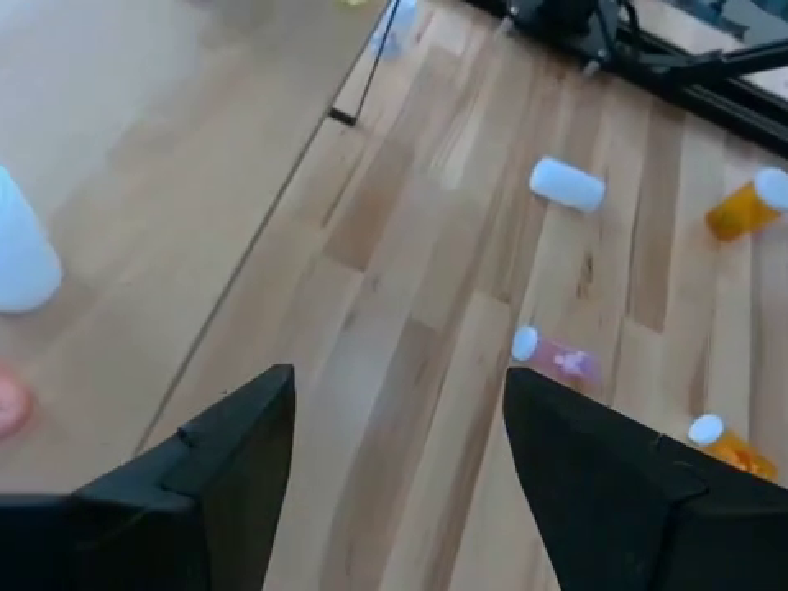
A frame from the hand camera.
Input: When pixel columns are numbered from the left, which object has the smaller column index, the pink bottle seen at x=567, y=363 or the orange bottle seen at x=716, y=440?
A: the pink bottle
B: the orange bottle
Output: A
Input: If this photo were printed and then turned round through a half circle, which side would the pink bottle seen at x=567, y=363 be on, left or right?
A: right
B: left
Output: B
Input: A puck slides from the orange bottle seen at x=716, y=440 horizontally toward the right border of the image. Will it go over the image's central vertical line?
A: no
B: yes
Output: A
